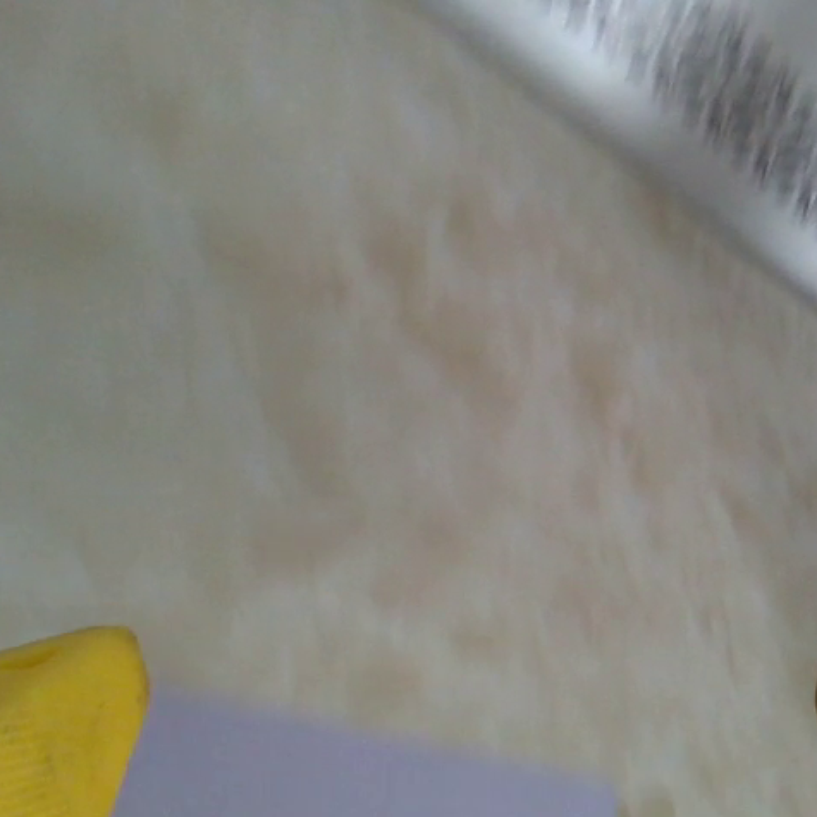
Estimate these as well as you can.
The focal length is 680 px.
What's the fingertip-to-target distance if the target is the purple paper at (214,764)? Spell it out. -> fifteen centimetres
